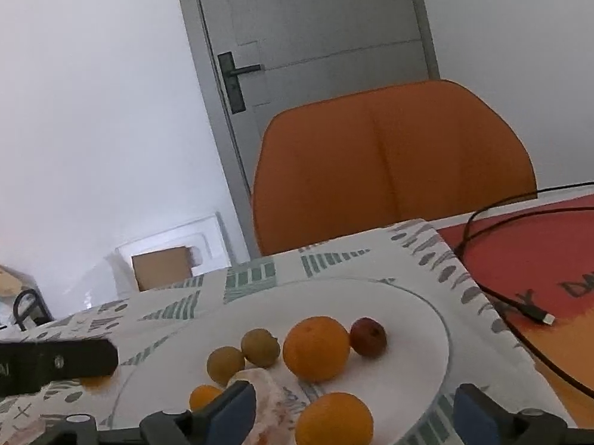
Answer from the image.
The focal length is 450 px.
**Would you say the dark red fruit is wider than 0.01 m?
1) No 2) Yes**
2

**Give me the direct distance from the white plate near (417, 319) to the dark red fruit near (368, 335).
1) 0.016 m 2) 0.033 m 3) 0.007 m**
2

